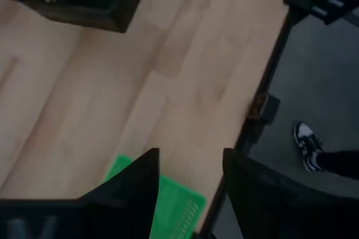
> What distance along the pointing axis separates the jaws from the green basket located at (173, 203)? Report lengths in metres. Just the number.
0.21
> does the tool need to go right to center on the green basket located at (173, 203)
no
